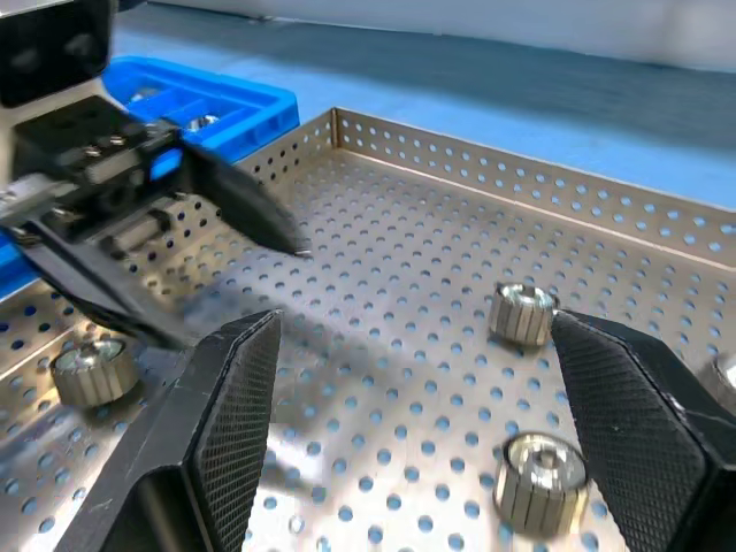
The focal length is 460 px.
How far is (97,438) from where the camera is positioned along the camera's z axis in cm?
22.7

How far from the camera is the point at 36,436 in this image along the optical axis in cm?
23.1

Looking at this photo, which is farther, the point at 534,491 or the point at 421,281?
the point at 421,281

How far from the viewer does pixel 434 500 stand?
0.658 feet

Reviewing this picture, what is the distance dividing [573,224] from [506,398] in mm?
169

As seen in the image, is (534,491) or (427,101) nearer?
(534,491)

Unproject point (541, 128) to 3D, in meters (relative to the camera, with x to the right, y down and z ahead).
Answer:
(0.175, -0.144, 0.435)

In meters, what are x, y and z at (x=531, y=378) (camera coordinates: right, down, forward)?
(0.093, 0.054, 0.244)

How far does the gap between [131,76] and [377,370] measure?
410 mm

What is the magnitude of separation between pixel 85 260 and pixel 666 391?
0.17m

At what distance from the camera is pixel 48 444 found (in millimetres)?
227

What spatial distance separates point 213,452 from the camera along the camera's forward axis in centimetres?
6.2

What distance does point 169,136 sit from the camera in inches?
7.58

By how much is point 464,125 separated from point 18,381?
406 millimetres

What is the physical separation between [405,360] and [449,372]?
0.081 ft

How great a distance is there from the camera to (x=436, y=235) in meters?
0.34

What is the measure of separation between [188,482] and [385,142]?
379 mm

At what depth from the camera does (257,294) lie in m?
0.30

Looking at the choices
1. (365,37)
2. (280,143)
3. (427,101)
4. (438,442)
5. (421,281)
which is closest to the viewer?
(438,442)

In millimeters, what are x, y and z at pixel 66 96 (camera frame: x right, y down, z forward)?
(-117, -73, 181)

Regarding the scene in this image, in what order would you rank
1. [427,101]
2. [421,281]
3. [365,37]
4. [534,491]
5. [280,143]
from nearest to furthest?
[534,491]
[421,281]
[280,143]
[427,101]
[365,37]

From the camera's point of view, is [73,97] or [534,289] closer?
[73,97]

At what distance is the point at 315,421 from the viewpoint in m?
0.23
